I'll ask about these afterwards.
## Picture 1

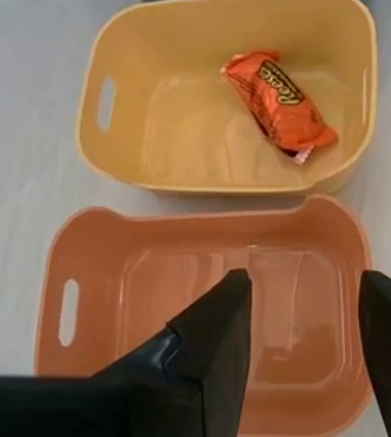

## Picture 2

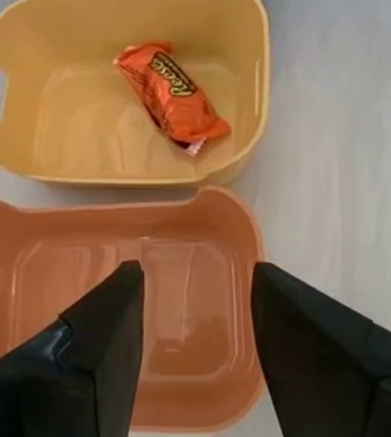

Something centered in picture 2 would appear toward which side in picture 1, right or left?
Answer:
right
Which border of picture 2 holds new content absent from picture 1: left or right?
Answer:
right
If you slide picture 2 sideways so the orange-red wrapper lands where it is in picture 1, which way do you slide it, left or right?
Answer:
right
